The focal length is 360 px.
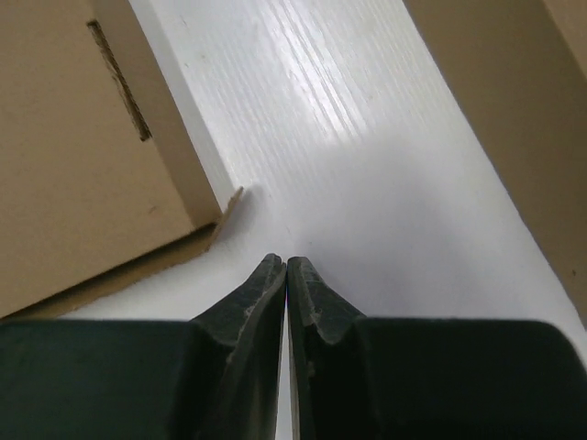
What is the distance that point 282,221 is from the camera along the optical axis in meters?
0.172

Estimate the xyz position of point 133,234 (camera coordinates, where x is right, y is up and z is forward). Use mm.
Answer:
(-65, -7, 148)

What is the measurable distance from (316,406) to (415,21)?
153 mm

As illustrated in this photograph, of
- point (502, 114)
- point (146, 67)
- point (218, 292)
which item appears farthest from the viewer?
point (218, 292)

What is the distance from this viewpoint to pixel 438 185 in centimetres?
16.0

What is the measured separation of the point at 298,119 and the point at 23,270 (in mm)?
139

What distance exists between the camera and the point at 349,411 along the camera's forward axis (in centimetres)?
4.3

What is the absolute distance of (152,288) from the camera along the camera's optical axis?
186 millimetres

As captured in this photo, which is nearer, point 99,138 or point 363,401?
point 363,401

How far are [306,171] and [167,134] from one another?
0.208ft

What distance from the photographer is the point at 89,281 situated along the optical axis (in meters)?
0.172

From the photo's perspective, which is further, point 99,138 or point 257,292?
point 99,138

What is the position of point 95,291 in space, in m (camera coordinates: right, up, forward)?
(-0.095, -0.036, 0.174)

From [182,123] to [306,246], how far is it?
0.083 m

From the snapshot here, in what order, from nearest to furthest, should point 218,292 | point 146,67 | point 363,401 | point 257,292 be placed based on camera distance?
point 363,401 → point 257,292 → point 146,67 → point 218,292

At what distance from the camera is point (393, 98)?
0.157m

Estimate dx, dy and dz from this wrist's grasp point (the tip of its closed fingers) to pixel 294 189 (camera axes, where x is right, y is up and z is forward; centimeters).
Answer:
(0.4, 3.2, 2.0)

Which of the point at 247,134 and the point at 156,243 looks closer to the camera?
the point at 156,243

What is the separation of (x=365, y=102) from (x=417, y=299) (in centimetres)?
9.4

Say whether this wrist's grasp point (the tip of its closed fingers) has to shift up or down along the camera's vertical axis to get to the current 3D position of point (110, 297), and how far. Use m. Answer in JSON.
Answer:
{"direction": "down", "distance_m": 0.024}

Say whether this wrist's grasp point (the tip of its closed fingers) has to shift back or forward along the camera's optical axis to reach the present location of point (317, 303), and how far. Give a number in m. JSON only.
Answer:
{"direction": "back", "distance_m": 0.059}

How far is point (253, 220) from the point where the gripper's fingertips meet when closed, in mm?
34

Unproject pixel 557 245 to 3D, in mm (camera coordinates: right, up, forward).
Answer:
(107, -11, 143)

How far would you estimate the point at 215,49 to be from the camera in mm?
164

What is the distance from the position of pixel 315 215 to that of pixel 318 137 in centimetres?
3.6

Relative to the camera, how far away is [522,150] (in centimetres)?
13.1

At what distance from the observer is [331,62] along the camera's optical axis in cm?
15.9
